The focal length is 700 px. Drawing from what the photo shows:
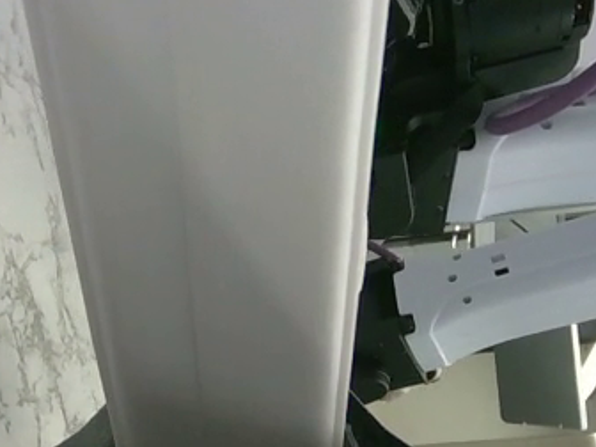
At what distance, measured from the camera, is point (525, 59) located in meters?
0.304

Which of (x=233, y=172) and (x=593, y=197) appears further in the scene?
(x=593, y=197)

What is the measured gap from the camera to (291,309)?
0.261 feet

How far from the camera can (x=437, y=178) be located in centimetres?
33.1

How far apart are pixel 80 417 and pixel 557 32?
0.805 ft

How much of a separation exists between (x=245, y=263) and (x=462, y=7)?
23.3 centimetres

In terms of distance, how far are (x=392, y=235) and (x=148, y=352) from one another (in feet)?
0.867

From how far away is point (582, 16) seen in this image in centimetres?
28.5

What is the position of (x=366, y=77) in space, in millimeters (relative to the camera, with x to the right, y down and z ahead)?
(6, -14, 68)

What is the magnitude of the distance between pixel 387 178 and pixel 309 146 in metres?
0.254

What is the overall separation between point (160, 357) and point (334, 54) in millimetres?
40

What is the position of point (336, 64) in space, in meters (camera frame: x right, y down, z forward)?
(0.003, -0.014, 0.066)

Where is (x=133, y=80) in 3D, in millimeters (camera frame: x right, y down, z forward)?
(-15, -13, 65)

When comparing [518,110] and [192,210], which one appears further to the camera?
[518,110]

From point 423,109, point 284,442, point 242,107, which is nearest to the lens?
point 242,107

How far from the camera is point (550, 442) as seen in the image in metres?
3.753

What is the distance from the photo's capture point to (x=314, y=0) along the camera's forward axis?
0.208 feet

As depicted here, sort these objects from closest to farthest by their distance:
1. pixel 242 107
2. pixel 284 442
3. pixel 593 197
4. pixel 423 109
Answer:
pixel 242 107 → pixel 284 442 → pixel 423 109 → pixel 593 197

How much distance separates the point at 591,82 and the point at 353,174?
0.282m

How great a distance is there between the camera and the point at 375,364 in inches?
17.58

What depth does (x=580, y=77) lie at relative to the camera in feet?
1.056

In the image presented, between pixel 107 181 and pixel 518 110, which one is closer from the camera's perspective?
pixel 107 181

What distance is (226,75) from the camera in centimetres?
6.6
